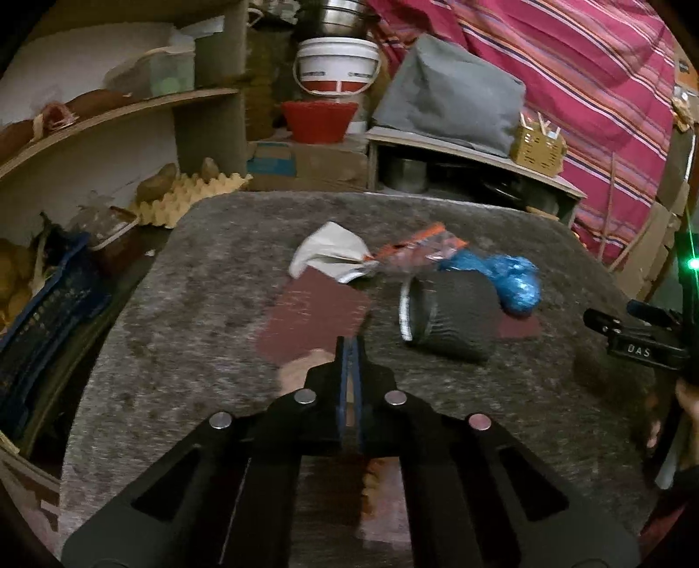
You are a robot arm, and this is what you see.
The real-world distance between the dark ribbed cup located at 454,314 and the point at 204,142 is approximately 801 millimeters.
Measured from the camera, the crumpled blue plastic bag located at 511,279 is 217 millimeters away.
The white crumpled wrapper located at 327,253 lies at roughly 268 millimeters from the camera.
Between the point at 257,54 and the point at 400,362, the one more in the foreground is the point at 400,362.
